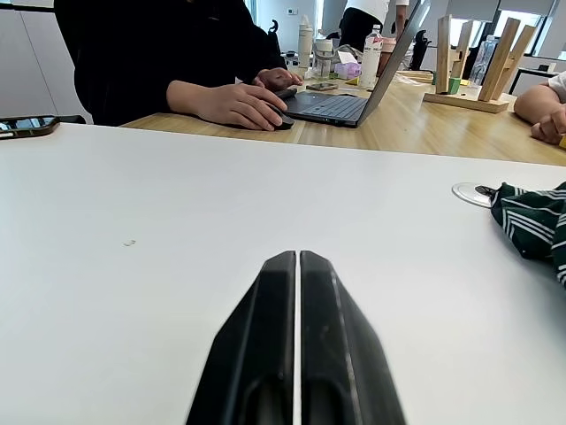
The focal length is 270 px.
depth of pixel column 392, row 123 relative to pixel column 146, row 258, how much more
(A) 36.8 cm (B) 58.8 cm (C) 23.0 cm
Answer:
(A) 36.8 cm
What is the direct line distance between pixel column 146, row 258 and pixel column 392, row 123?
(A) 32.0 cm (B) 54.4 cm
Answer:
(B) 54.4 cm
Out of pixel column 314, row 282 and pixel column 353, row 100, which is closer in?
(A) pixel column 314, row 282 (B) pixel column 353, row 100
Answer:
(A) pixel column 314, row 282
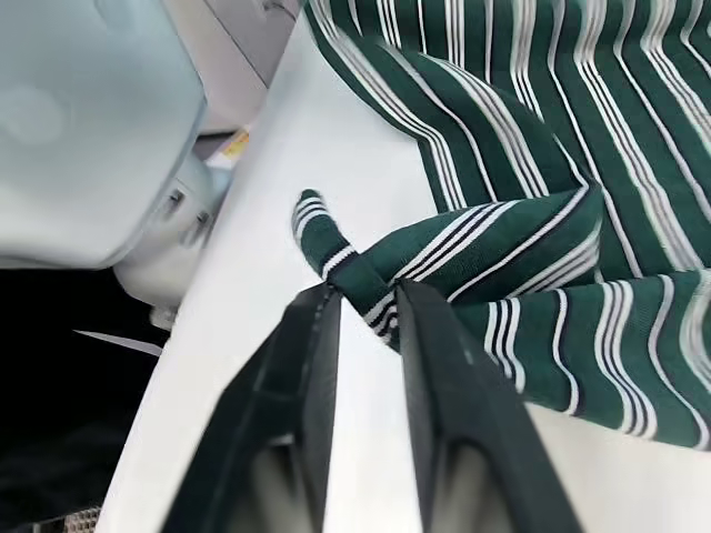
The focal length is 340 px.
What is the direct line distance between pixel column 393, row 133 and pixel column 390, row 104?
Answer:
1.8 cm
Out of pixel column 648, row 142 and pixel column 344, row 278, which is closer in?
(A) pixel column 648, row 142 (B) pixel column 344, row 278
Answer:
(B) pixel column 344, row 278
